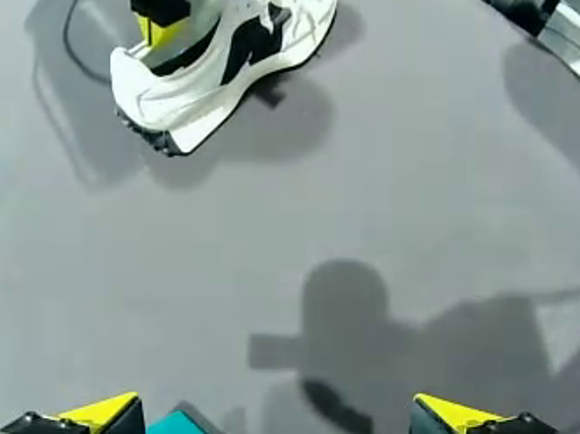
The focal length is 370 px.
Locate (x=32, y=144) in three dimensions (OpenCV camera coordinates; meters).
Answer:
(-0.331, -0.107, 0.391)

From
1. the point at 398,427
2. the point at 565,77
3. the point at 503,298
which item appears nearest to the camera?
the point at 398,427

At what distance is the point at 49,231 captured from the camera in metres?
0.352

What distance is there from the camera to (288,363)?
29.7cm

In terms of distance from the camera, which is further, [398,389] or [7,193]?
[7,193]

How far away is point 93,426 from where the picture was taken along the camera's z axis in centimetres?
7.3

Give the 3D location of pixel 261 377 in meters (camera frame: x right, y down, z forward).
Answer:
(-0.025, 0.136, 0.295)

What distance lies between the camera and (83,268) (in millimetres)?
336

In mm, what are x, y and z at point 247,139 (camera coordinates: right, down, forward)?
(-41, -78, 361)

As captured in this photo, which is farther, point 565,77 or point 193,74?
point 565,77

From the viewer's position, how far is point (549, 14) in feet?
2.219

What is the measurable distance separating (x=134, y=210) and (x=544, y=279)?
41.2cm

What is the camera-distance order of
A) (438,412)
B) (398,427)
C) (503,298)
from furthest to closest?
(503,298), (398,427), (438,412)

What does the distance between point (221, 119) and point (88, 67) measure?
0.769 feet

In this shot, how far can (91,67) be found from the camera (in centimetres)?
41.6

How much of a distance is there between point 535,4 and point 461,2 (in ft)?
1.560

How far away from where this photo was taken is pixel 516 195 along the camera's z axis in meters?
0.325

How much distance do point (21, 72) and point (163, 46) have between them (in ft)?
1.170

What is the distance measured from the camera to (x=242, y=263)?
0.325m

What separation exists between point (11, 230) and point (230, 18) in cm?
34.4

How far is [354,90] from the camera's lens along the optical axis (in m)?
0.369

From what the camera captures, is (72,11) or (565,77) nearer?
(565,77)

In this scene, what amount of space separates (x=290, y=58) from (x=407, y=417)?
1.201 ft
